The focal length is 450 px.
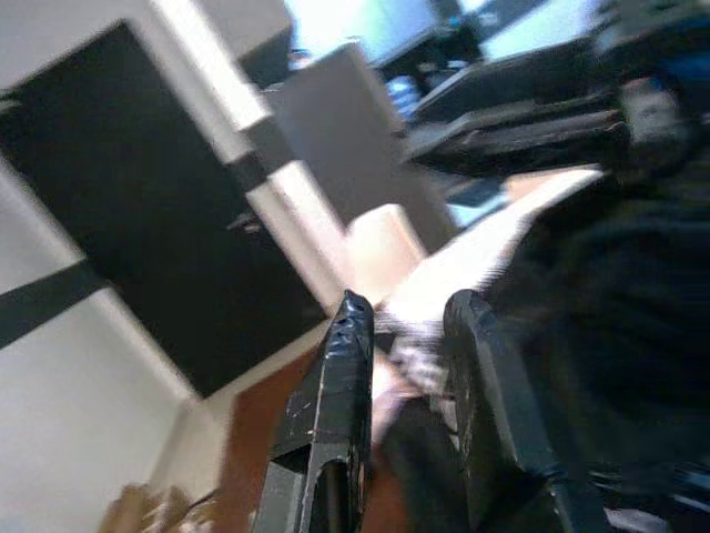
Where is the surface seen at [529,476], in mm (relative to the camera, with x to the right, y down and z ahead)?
(23, 29, 61)

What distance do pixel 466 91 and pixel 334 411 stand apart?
0.400 feet

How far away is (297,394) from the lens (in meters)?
0.076

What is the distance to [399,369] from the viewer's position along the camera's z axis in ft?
0.924

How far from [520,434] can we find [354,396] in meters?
0.026

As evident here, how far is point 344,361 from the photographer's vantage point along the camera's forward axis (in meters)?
0.080

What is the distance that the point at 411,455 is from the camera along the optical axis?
0.878 ft

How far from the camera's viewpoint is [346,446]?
0.065 meters

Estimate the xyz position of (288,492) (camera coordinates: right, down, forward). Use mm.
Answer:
(-10, 31, 62)

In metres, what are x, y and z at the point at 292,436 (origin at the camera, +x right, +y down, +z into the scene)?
(-0.010, 0.026, 0.068)

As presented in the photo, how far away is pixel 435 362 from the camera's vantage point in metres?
0.259

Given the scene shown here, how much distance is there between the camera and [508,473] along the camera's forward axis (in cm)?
6.3

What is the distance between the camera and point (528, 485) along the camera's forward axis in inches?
2.42

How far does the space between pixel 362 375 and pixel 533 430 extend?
0.029m

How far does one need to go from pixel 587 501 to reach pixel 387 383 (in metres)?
0.233

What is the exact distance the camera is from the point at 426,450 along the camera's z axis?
0.259 m

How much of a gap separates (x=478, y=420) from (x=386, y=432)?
0.749 ft
